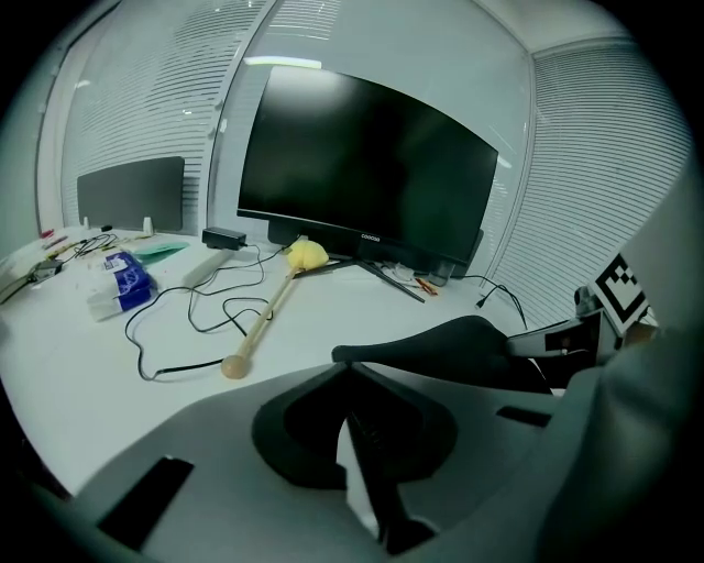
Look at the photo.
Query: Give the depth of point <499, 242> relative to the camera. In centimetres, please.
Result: Its depth is about 66 cm.
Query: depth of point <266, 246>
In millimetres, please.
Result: It's roughly 455 mm from the lens.
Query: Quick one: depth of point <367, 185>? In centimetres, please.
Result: About 31 cm.
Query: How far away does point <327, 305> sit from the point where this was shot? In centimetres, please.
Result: 28 cm, roughly.
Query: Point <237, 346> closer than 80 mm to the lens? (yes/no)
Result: no
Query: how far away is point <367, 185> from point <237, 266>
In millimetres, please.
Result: approx 327 mm
